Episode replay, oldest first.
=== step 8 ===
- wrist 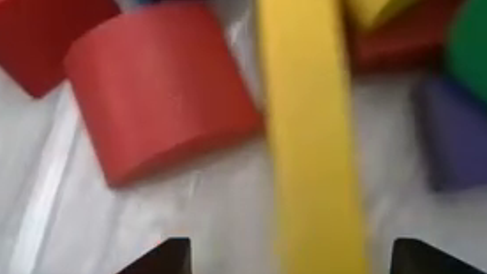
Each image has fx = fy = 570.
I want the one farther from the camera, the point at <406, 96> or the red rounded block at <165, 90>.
the point at <406, 96>
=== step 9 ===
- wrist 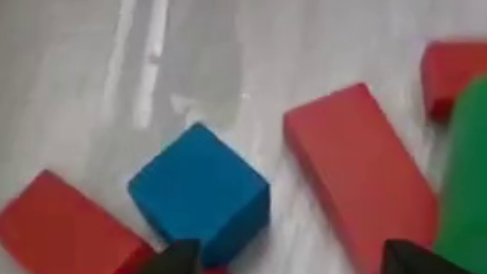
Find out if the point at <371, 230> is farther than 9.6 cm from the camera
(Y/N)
Y
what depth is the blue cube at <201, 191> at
roughly 16.1 cm
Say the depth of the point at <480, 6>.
roughly 22.7 cm
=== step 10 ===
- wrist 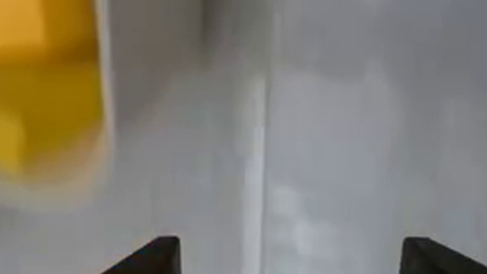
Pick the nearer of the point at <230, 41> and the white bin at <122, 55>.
the white bin at <122, 55>
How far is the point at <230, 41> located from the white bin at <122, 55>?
roughly 8.0 cm
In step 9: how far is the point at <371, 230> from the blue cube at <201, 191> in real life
roughly 5.1 cm
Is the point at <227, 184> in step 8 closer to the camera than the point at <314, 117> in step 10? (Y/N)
Y
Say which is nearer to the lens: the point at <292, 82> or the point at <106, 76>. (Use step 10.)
the point at <106, 76>
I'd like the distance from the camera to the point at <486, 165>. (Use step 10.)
roughly 19.4 cm
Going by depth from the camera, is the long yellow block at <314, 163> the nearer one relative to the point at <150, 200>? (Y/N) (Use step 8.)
Y
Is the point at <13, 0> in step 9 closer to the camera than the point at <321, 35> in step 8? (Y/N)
N
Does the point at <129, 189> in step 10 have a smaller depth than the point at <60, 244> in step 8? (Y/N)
N
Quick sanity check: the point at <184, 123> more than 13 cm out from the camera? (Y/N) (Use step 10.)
Y
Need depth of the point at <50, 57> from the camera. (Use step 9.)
roughly 22.5 cm
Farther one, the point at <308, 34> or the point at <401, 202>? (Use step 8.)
the point at <401, 202>
